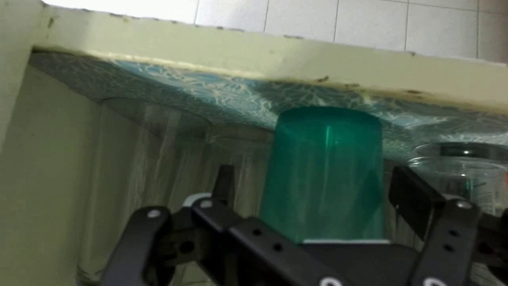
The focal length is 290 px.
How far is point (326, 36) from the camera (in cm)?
45.5
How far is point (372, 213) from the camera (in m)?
0.15
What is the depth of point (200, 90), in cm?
16.2
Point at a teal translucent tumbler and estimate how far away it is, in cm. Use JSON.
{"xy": [323, 195], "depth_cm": 14.9}
